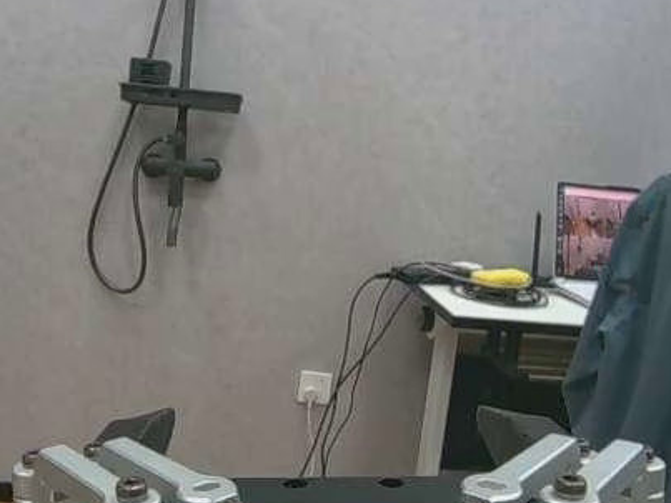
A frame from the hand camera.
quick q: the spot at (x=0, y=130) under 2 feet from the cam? No.
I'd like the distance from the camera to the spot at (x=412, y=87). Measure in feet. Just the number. 5.4
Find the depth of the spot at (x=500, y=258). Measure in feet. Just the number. 5.8
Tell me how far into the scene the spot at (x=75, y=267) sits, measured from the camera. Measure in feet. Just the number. 5.3
